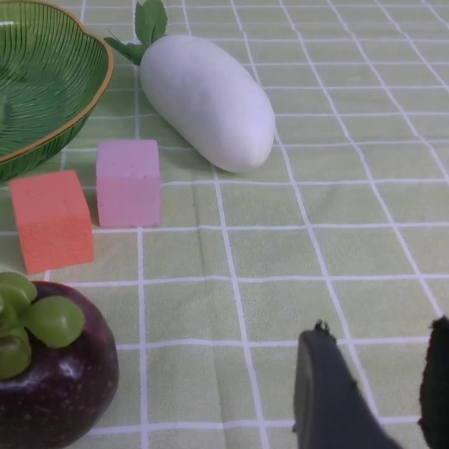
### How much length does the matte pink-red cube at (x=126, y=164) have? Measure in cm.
~4.8 cm

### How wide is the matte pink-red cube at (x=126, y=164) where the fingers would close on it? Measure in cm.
~3.4 cm

